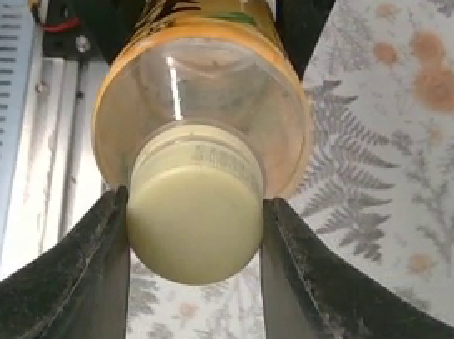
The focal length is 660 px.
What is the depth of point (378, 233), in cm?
50.1
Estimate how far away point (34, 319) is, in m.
0.078
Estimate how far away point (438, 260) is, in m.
0.493
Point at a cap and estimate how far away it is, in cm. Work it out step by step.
Position in the image: (195, 211)
Edge pixels: (194, 125), (194, 284)
Apparent span = 284 - 125 = 159 px
True span ≈ 3.5 cm
Depth = focal length × true span / apparent span = 660 × 3.5 / 159 = 14.5 cm
